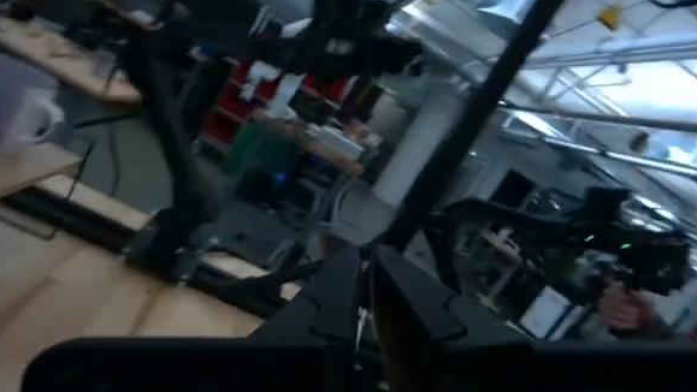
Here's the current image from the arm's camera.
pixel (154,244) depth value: 0.7 m
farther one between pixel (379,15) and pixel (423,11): pixel (423,11)
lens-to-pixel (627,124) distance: 4.2 m
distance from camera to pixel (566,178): 5.0 m
